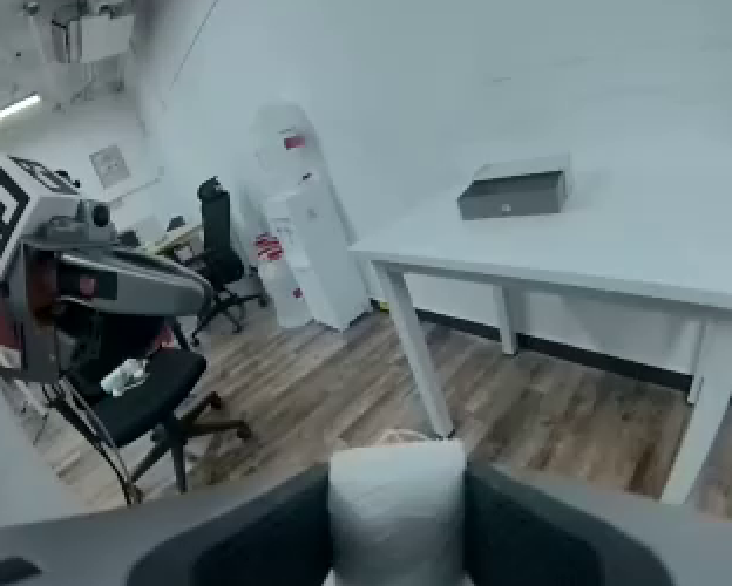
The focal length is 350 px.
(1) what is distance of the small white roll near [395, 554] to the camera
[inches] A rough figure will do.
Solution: 4 inches
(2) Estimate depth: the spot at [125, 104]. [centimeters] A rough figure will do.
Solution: 430 centimeters
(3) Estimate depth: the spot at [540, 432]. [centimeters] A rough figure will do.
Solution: 105 centimeters
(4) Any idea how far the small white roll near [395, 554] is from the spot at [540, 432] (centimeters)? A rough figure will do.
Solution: 117 centimeters
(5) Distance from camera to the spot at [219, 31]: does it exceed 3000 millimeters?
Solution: no
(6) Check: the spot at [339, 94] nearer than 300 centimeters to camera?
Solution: yes
